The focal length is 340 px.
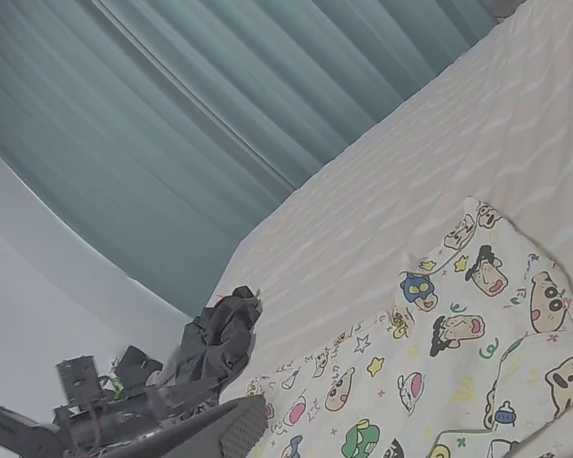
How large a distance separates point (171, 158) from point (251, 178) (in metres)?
0.506

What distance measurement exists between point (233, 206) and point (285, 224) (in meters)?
0.929

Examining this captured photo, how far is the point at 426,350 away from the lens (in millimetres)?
308

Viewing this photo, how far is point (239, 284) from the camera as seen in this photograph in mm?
1255

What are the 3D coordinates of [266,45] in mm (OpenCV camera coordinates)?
(-136, -855, 1547)

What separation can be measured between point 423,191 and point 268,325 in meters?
0.443

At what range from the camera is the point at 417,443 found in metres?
0.241

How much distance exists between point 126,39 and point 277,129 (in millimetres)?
966

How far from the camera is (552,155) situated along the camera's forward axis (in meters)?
0.307

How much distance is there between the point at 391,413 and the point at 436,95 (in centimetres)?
89.0

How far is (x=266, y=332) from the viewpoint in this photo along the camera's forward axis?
2.458 ft

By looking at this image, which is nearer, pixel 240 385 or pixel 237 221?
pixel 240 385

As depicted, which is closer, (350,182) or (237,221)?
(350,182)

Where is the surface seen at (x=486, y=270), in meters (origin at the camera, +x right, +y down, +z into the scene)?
(0.191, 0.042, 0.289)

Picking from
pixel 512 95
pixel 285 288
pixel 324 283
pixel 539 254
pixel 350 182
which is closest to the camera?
pixel 539 254

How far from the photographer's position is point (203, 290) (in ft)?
8.862

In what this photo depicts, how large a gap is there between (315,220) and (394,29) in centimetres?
98.0

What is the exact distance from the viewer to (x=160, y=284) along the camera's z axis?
2.806 m

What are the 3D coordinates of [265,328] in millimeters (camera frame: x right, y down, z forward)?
(-52, 218, 761)

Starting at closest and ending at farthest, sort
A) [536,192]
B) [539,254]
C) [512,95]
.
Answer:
[539,254]
[536,192]
[512,95]

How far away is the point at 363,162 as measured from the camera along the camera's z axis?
101.3 cm

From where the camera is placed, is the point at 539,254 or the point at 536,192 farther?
the point at 536,192

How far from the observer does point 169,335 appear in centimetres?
274.9
